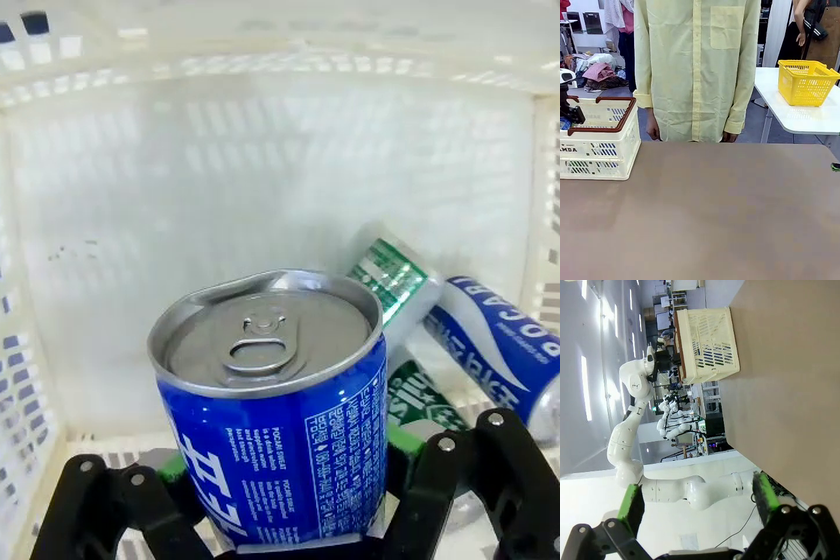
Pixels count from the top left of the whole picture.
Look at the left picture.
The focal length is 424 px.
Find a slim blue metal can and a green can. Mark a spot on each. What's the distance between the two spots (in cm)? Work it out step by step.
Slim blue metal can: pixel (275, 437), depth ≈ 8.2 cm
Green can: pixel (398, 280), depth ≈ 22.8 cm
Gap in the image plane ≈ 7.8 cm
Depth gap = 22.8 − 8.2 = 14.6 cm
Total distance = √(gap in the image plane² + depth gap²) = √(7.8² + 14.6²) = 16.6 cm
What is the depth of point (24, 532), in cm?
18.7
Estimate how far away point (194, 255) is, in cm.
25.6
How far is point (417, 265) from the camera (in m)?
0.225
